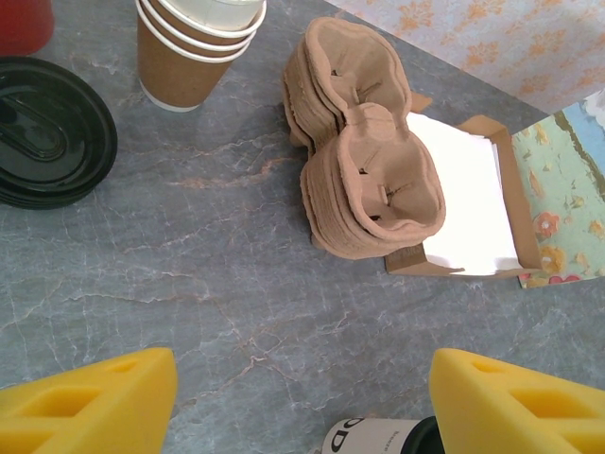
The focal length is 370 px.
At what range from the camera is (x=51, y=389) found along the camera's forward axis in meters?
0.069

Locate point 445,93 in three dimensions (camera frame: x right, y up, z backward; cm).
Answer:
(23.1, 21.0, -57.7)

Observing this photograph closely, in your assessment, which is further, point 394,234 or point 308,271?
point 308,271

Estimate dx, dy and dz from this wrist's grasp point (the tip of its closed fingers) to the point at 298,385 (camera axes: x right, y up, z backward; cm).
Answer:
(-0.1, -10.4, -23.2)

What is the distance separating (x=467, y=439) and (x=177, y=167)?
0.308 metres

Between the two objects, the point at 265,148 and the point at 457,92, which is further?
the point at 457,92

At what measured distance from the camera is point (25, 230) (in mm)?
263

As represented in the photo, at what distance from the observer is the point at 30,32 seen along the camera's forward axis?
0.934ft

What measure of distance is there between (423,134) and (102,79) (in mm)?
359

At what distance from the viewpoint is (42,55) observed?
0.304 metres

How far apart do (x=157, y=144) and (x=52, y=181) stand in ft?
0.331

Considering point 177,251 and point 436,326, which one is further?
point 436,326

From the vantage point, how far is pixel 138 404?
0.074 meters

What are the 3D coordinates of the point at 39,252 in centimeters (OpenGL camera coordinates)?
(-18.5, -1.7, -26.3)

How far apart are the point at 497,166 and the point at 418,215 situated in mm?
272

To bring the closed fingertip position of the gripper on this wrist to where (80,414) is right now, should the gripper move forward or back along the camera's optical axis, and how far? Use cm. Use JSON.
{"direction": "back", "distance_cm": 3.3}

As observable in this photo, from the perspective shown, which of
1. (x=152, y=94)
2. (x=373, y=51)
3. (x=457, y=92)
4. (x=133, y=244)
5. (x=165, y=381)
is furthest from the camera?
(x=457, y=92)

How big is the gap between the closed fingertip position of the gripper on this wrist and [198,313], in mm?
228

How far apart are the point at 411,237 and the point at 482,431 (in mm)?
233

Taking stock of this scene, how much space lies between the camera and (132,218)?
0.986 feet

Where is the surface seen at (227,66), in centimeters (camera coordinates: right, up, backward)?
(-5.7, 13.0, -29.8)

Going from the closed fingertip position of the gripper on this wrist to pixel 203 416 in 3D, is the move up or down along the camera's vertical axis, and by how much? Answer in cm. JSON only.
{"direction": "down", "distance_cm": 11.0}

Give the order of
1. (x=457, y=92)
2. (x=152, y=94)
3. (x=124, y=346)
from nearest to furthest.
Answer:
(x=124, y=346) → (x=152, y=94) → (x=457, y=92)

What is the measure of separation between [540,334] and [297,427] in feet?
1.288

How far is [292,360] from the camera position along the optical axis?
0.330 m

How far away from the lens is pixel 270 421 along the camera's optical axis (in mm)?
306

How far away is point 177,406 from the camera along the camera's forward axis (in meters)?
0.276
